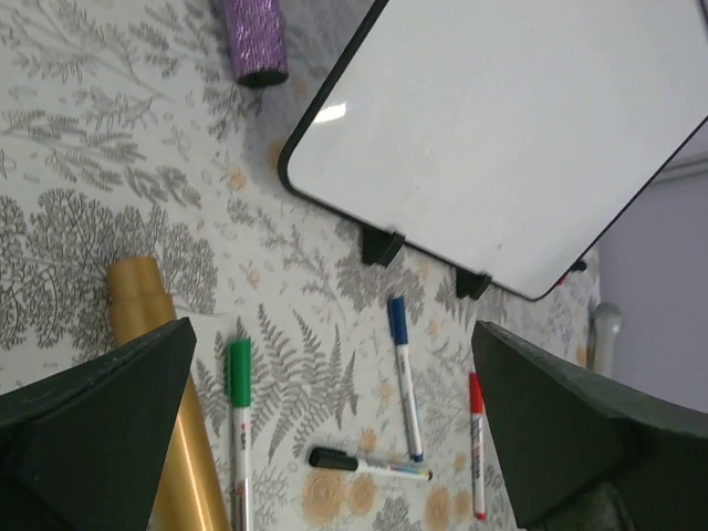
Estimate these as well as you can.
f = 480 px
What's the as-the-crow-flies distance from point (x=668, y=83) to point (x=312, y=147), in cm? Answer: Around 35.8 centimeters
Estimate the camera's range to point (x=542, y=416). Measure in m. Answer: Around 0.099 meters
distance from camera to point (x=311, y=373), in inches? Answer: Around 13.3 inches
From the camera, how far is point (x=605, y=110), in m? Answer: Around 0.426 meters
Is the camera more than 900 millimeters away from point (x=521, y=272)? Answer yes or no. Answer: No
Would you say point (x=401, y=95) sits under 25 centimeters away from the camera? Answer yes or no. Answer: No
